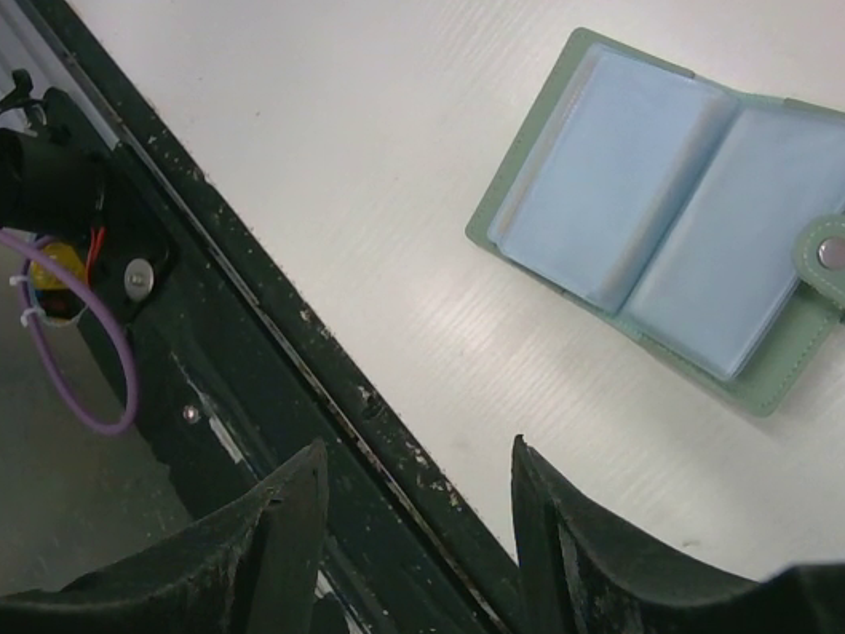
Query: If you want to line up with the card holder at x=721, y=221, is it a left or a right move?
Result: Right!
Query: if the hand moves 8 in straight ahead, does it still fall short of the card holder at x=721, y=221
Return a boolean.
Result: false
